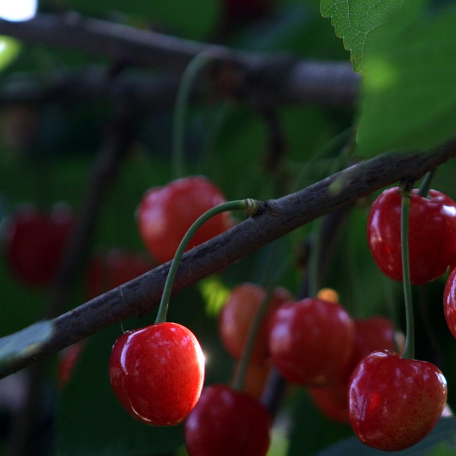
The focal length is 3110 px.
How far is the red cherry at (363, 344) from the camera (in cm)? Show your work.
Edges: (386, 318), (323, 414)
Actual span ≈ 2.7 cm
Apparent span = √((386 − 323)² + (414 − 318)²) = 115 px
Depth = focal length × actual span / apparent span = 3110 × 2.7 / 115 = 73.0 cm
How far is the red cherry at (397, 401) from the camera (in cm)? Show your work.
Edges: (395, 353), (395, 451)
Actual span ≈ 2.1 cm
Apparent span = 451 − 353 = 98 px
Depth = focal length × actual span / apparent span = 3110 × 2.1 / 98 = 66.6 cm
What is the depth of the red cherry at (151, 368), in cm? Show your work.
Edges: (159, 322), (158, 426)
Actual span ≈ 2.2 cm
Apparent span = √((159 − 158)² + (426 − 322)²) = 104 px
Depth = focal length × actual span / apparent span = 3110 × 2.2 / 104 = 65.8 cm
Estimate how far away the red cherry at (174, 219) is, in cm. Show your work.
Edges: (140, 236), (222, 193)
Actual span ≈ 2.2 cm
Apparent span = √((222 − 140)² + (236 − 193)²) = 93 px
Depth = focal length × actual span / apparent span = 3110 × 2.2 / 93 = 73.6 cm
